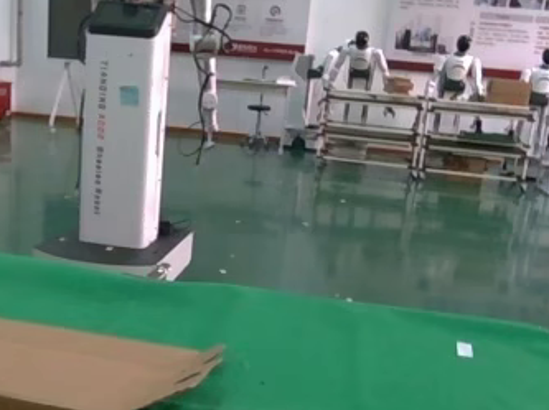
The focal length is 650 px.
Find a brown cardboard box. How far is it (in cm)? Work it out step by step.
Pixel: (506, 93)
Edge pixels: (489, 90), (530, 94)
Apparent size = √((530 − 489)² + (94 − 90)²) = 41 px
Actual size ≈ 34.2 cm
Depth = focal length × actual size / apparent size = 650 × 34.2 / 41 = 542.2 cm
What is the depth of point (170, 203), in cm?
443.4
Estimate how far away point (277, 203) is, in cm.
463.6
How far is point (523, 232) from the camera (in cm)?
435.9
